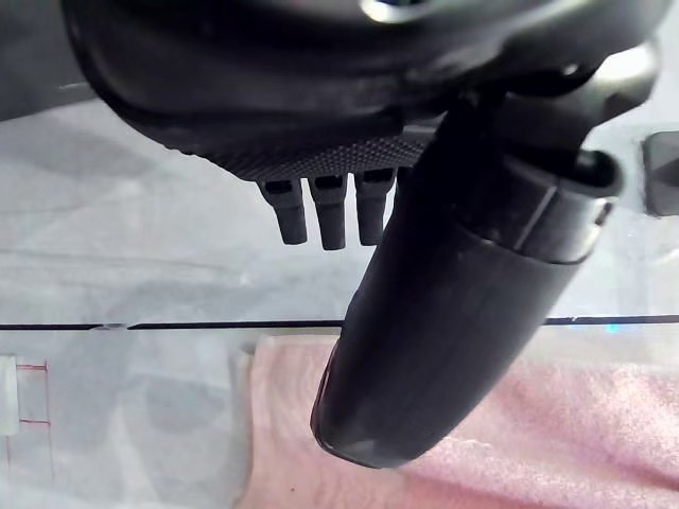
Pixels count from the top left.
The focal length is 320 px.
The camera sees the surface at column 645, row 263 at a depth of 24.8 centimeters.
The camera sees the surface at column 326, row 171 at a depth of 8.8 centimeters.
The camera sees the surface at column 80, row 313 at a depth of 32.2 centimeters.
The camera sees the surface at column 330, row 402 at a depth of 6.7 centimeters.
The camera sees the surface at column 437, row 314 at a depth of 5.0 centimeters.
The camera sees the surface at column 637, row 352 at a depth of 24.9 centimeters.
